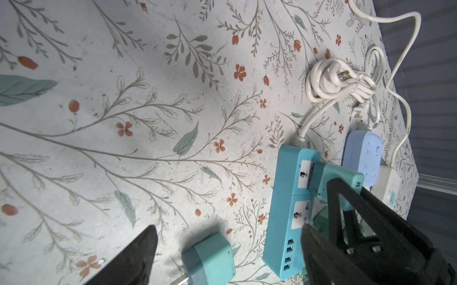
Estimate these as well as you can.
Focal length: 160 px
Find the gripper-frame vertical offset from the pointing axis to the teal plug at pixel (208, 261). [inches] 2.9 in down.
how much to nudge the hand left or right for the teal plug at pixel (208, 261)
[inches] 0.7 in left.
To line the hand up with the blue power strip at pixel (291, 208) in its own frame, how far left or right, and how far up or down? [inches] 3.1 in right, then 2.7 in down.
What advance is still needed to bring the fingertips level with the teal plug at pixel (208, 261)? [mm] 27 mm.
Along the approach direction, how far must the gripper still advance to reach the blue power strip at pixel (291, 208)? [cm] 7.9 cm.
